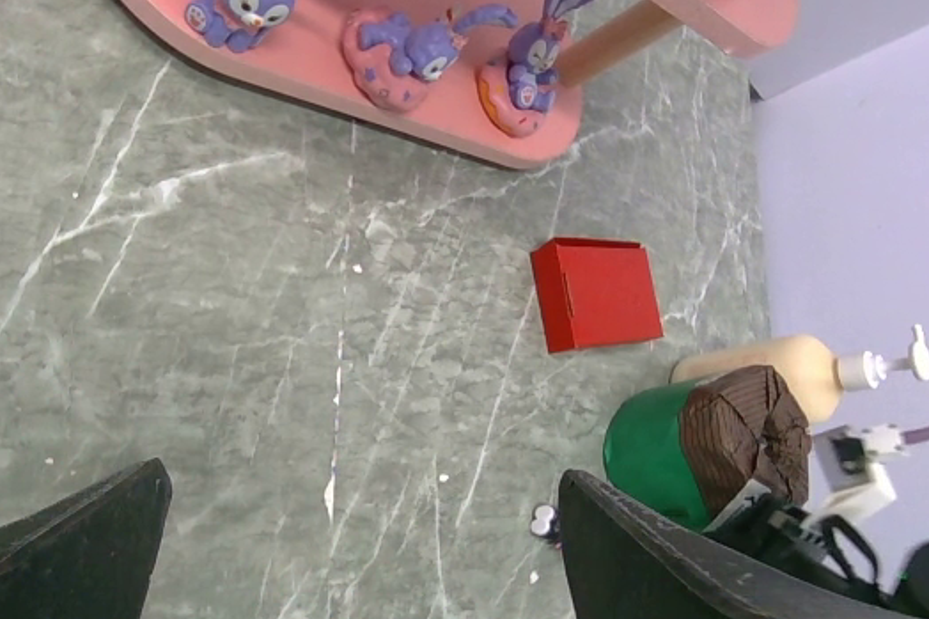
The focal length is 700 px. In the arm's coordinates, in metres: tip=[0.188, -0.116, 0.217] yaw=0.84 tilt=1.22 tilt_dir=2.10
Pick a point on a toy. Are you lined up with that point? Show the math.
Toy: at (245, 2)
Spot straight below the gripper: (72, 515)
Error right in the image ≈ 0.029 m
Error up in the image ≈ 0.236 m
Image right, in the arm's axes = (cos(yaw), sin(yaw)) = (cos(0.84), sin(0.84)) = (0.667, 0.745)
Image up, in the arm's axes = (-sin(yaw), cos(yaw)) = (-0.745, 0.667)
Move = error right * image right + error up * image up = 0.029 * (0.667, 0.745) + 0.236 * (-0.745, 0.667) = (-0.156, 0.179) m
New position = tip + move = (0.188, -0.116) + (-0.156, 0.179) = (0.032, 0.063) m
Length of the move = sqrt((-0.156)^2 + 0.179^2) = 0.237 m
Lined up (within 0.02 m)? 0.237 >= 0.02, so no
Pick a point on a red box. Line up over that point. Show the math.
Red box: at (593, 282)
Spot straight below the gripper: (72, 515)
Error right in the image ≈ 0.353 m
Error up in the image ≈ 0.195 m
Image right, in the arm's axes = (cos(yaw), sin(yaw)) = (cos(0.84), sin(0.84)) = (0.667, 0.745)
Image up, in the arm's axes = (-sin(yaw), cos(yaw)) = (-0.745, 0.667)
Move = error right * image right + error up * image up = 0.353 * (0.667, 0.745) + 0.195 * (-0.745, 0.667) = (0.090, 0.393) m
New position = tip + move = (0.188, -0.116) + (0.090, 0.393) = (0.278, 0.277) m
Length of the move = sqrt(0.090^2 + 0.393^2) = 0.403 m
Lined up already (within 0.02 m)? 0.403 >= 0.02, so no
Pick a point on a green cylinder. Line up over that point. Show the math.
Green cylinder: at (644, 460)
Spot straight below the gripper: (72, 515)
Error right in the image ≈ 0.391 m
Error up in the image ≈ 0.059 m
Image right, in the arm's axes = (cos(yaw), sin(yaw)) = (cos(0.84), sin(0.84)) = (0.667, 0.745)
Image up, in the arm's axes = (-sin(yaw), cos(yaw)) = (-0.745, 0.667)
Move = error right * image right + error up * image up = 0.391 * (0.667, 0.745) + 0.059 * (-0.745, 0.667) = (0.217, 0.331) m
New position = tip + move = (0.188, -0.116) + (0.217, 0.331) = (0.405, 0.215) m
Length of the move = sqrt(0.217^2 + 0.331^2) = 0.396 m
Lined up already (within 0.02 m)? 0.396 >= 0.02, so no
